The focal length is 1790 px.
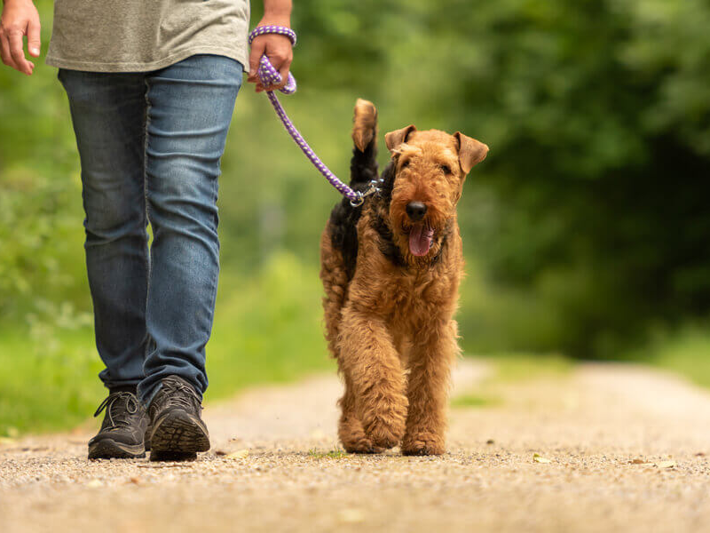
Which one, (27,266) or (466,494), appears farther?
(27,266)

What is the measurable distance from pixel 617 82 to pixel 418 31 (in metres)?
10.1

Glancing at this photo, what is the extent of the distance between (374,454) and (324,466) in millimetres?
1303

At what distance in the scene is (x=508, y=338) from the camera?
42.3 metres

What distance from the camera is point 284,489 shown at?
4.60 meters

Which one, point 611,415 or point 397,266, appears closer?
point 397,266

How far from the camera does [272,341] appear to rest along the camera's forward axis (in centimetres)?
2102

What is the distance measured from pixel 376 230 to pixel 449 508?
2.97 metres

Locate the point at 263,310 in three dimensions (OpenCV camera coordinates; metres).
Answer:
(-1.16, 0.56, 22.73)

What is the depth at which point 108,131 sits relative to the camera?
6.55 m

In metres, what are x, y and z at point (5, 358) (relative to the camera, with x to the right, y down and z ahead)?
(-3.13, 0.82, 16.10)

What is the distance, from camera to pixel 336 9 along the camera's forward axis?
20455 mm

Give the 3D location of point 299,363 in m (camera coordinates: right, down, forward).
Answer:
(-0.62, 1.09, 20.15)

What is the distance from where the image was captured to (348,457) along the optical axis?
634 centimetres

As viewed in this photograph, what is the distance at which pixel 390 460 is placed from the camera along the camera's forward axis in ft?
20.2

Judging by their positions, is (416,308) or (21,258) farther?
(21,258)

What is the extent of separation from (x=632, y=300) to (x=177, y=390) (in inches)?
1283

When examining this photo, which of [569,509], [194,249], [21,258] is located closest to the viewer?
[569,509]

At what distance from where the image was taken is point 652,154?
32.9m

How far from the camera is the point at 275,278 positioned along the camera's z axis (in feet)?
76.0

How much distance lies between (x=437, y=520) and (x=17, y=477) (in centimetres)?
200

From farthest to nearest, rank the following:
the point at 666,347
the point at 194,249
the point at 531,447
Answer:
the point at 666,347 > the point at 531,447 > the point at 194,249

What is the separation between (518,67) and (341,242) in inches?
1016
